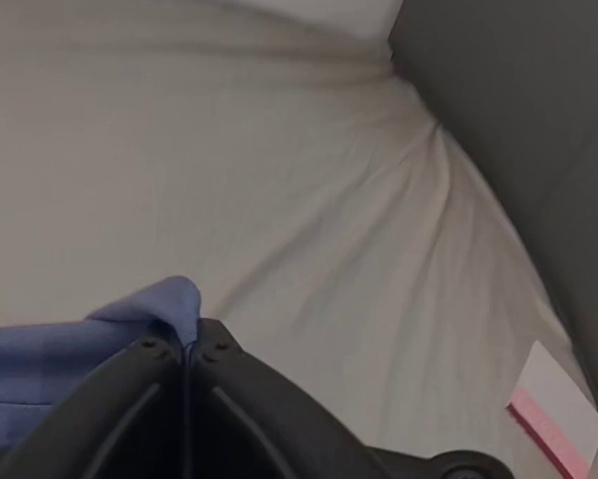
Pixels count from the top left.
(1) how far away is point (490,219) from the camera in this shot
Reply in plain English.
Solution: 29.3 in or so.
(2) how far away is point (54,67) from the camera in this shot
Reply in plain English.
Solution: 19.5 in or so.
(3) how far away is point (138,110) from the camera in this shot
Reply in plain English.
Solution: 20.4 in or so.
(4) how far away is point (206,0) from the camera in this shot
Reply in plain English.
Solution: 35.2 in or so.
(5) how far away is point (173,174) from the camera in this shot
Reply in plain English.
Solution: 18.7 in or so.
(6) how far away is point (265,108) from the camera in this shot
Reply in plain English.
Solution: 25.8 in or so.
